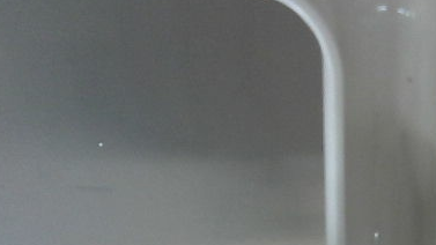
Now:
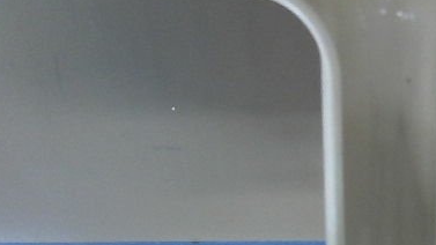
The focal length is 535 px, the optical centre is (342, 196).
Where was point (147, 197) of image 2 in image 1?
[75, 243]
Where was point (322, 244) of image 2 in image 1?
out of view
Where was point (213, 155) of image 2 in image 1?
[150, 196]
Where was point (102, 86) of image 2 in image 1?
[15, 119]
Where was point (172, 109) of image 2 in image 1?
[101, 145]
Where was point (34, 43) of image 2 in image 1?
out of view
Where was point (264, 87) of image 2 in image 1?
[207, 119]
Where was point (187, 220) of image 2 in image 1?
out of view
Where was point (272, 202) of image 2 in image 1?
out of view
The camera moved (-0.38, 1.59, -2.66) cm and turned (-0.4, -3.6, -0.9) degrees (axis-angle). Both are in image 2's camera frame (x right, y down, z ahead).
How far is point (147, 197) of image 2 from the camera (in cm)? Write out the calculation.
Same point in image 1: (75, 243)
Lens distortion: small
Corrected for the turn = (75, 243) rotated by (0.4, 3.6, 0.9) degrees = (115, 234)
Disparity in y = 234 - 197 = 37 px
Pixels from centre = 234 - 196 = 38 px
Depth = (focal length × move down - pixels from centre × move ahead) / disparity = (535 × 1.59 - 38 × (-2.66)) / 37 = (850.65 - (-101.08)) / 37 = 951.73 / 37 = 25.7 cm
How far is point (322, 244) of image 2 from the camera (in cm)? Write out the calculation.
Same point in image 1: out of view, so can't triangulate
Depth by eye ≈ 26.7 cm
